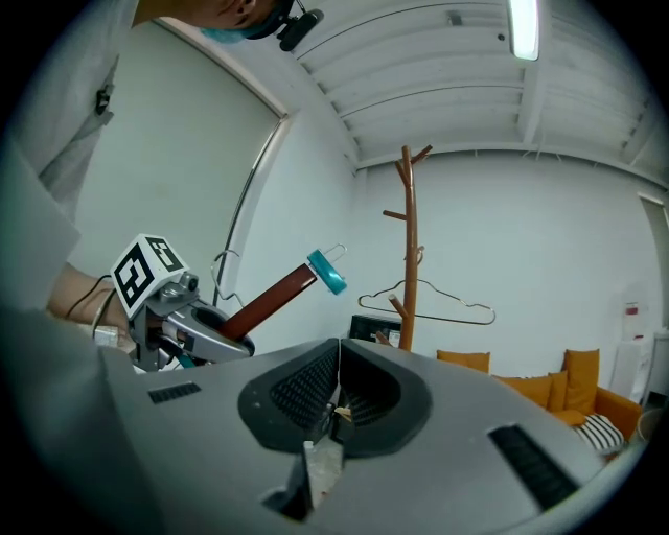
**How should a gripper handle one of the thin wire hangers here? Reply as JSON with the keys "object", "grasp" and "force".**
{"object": "wire hanger", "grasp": "pinch the wire near the hook", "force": "gentle"}

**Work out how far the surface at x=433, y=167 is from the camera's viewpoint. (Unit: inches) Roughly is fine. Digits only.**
56

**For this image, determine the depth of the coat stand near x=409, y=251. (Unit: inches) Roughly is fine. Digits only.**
16

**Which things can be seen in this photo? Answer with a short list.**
Coat stand, wire hangers, orange sofa, cushions, gripper, ceiling light

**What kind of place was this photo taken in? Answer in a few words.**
Indoors, a white-walled room

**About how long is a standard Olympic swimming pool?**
An Olympic swimming pool is 50 metres long.

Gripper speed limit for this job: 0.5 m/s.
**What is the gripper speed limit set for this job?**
The gripper speed limit is 0.5 m/s.

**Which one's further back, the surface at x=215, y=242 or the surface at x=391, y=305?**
surface at x=391, y=305

